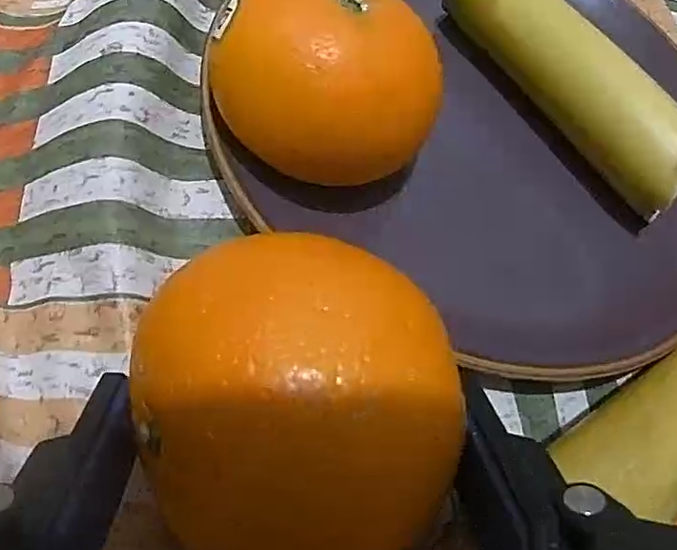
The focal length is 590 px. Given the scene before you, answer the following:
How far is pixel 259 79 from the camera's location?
0.132 meters

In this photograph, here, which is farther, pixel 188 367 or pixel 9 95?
pixel 9 95

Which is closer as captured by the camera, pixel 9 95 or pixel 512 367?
pixel 512 367

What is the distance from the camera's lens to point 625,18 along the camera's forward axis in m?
0.211

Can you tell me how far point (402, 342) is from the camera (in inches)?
3.64

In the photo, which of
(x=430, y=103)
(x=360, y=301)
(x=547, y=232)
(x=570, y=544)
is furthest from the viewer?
(x=547, y=232)

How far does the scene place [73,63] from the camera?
0.521 feet

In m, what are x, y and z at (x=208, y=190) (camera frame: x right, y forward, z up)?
(-0.036, 0.158, 0.023)

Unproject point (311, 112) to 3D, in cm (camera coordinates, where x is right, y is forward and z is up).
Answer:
(-0.6, 13.3, 3.8)

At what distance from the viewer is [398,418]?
3.46 inches

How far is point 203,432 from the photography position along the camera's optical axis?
0.083 metres

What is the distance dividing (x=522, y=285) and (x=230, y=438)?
0.108 m

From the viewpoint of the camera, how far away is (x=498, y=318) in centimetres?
15.2

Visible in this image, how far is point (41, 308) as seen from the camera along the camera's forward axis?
0.134m

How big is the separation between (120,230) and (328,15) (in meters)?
0.074

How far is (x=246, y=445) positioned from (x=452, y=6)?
0.558 ft

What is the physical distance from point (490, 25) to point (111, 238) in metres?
0.140
